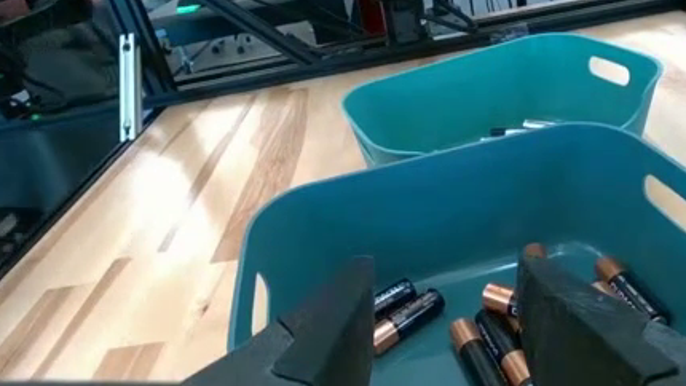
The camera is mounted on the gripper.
Of pixel (x=653, y=29) and pixel (x=640, y=256), the one nearer the lens is pixel (x=640, y=256).
In this photo, of pixel (x=316, y=198) and pixel (x=315, y=109), the one closer to the camera is pixel (x=316, y=198).
Seen from the camera, pixel (x=418, y=47) lies at a depth of 71.1 centimetres.
